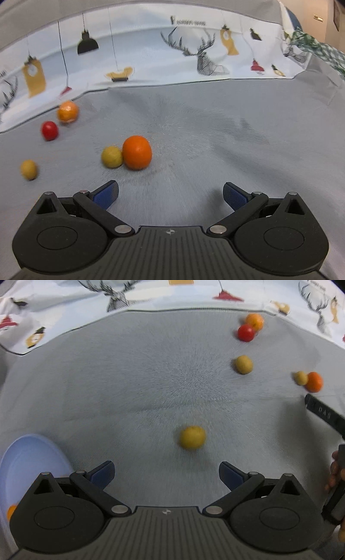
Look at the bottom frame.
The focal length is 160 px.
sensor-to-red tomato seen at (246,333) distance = 8.2 inches
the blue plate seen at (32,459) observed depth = 6.2 inches
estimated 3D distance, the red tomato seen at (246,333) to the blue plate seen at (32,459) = 14.7 inches
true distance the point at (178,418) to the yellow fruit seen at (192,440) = 1.3 inches
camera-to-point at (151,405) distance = 7.5 inches
